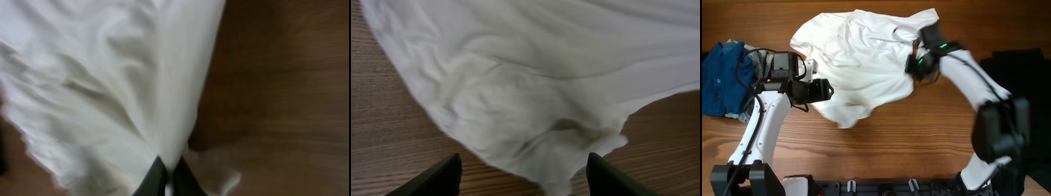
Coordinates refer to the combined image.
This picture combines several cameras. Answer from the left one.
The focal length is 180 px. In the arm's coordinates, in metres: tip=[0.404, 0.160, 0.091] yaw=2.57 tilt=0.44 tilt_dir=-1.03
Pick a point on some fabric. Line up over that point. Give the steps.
Fabric: pixel (109, 82)
Going straight down, the gripper lands at: (210, 111)
Offset right in the image ≈ -0.131 m
Offset up in the image ≈ 0.021 m
Image right, in the arm's axes = (cos(yaw), sin(yaw)) = (cos(2.57), sin(2.57)) = (-0.841, 0.541)
Image up, in the arm's axes = (-sin(yaw), cos(yaw)) = (-0.541, -0.841)
Move = offset right · image right + offset up · image up = -0.131 · (-0.841, 0.541) + 0.021 · (-0.541, -0.841) = (0.099, -0.089) m
New position = tip + move = (0.404, 0.160) + (0.099, -0.089) = (0.503, 0.071) m
Distance to move = √(0.099² + (-0.089)²) = 0.133 m
Already lined up (within 0.02 m)? 0.133 ≥ 0.02, so no
